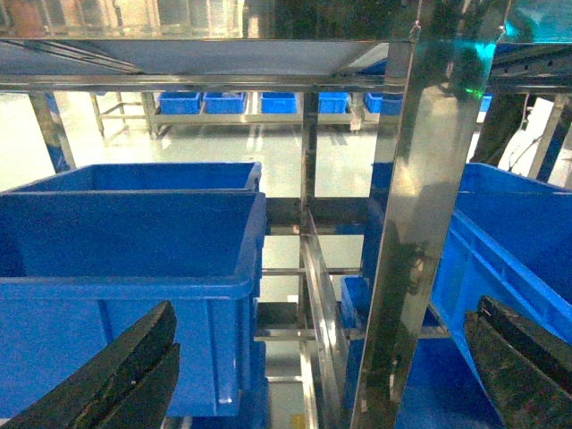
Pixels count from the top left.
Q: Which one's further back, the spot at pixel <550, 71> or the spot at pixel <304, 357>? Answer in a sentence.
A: The spot at pixel <304, 357> lies farther out.
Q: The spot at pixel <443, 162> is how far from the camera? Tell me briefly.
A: About 0.182 m from the camera.
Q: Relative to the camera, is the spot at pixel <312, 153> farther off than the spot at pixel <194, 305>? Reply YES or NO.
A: YES
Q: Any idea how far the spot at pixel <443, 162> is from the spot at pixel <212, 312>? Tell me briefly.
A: 0.247 m or so.
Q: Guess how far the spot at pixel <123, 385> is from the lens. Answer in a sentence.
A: It's about 0.075 m away.
